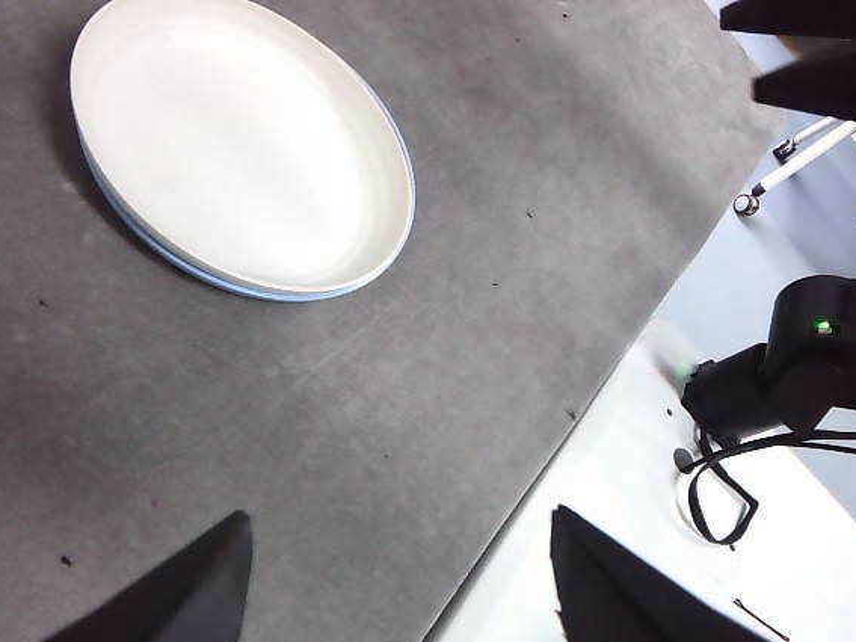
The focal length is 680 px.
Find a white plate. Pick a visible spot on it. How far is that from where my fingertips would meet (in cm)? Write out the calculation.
Where the fingertips would meet: pixel (409, 528), depth ~ 12.3 cm
White plate: pixel (243, 144), depth ~ 41.9 cm
Ahead = object depth - fingertip depth = 41.9 - 12.3 = 29.6 cm
Right of the fingertips ~ -9.9 cm
Down from the fingertips ~ -16.3 cm
Straight-line distance = sqrt(ahead**2 + right**2 + down**2) = sqrt(29.6**2 + (-9.9)**2 + (-16.3)**2) = 35.2 cm
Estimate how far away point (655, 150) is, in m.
0.652
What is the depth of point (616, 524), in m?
0.456
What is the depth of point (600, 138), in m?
0.615
